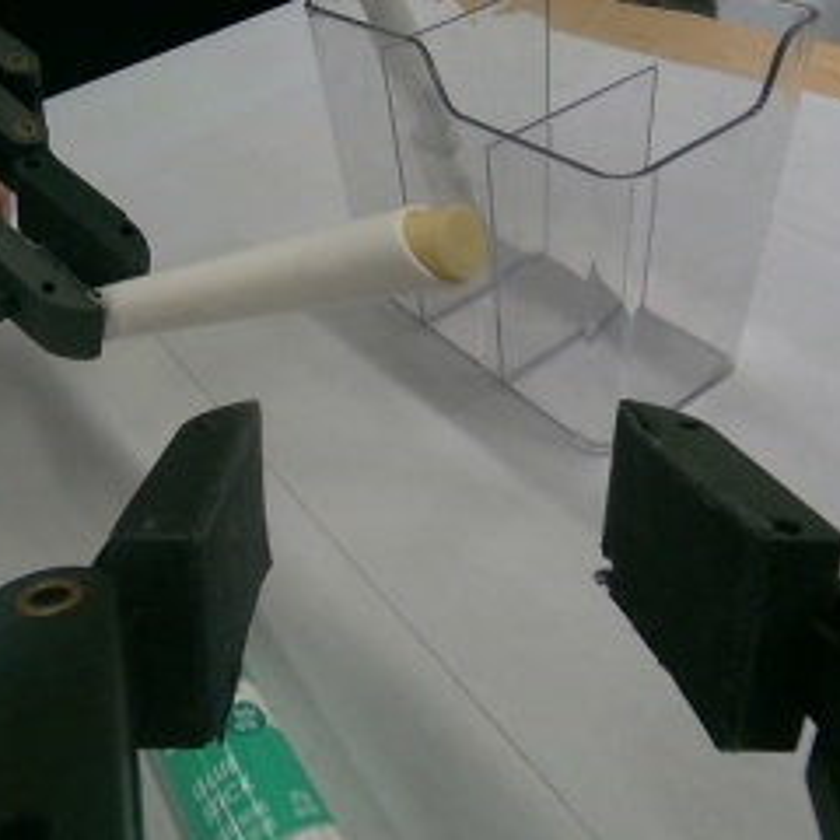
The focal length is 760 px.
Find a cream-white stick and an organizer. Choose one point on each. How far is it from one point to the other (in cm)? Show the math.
Cream-white stick: at (411, 250), depth ≈ 11.2 cm
Organizer: at (586, 113), depth ≈ 19.5 cm
Difference across the image ≈ 7.3 cm
Depth difference = 19.5 − 11.2 = 8.3 cm
Distance = √(difference across the image² + depth difference²) = √(7.3² + 8.3²) = 11.1 cm
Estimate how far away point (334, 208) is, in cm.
33.9
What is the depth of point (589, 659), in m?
0.174
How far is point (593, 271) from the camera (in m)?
0.173
